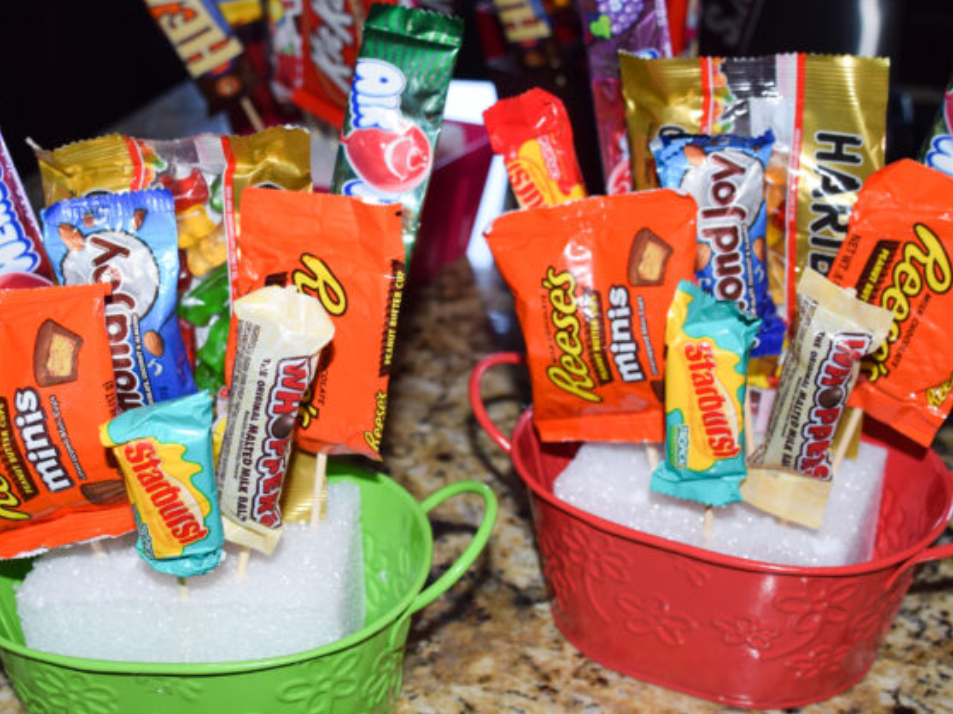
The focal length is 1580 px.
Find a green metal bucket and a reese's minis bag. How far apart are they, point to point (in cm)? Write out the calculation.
Green metal bucket: pixel (226, 699), depth ≈ 64.4 cm
Reese's minis bag: pixel (7, 415), depth ≈ 64.6 cm
Offset across the image ≈ 14.6 cm
Depth offset = 64.6 − 64.4 = 0.2 cm
Straight-line distance = √(offset across the image² + depth offset²) = √(14.6² + 0.2²) = 14.6 cm
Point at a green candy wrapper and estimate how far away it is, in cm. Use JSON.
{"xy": [397, 108], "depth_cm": 67.9}
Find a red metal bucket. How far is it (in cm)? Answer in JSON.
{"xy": [733, 595], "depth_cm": 68.8}
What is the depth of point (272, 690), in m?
0.645
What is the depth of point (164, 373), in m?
0.718
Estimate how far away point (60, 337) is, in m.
0.651
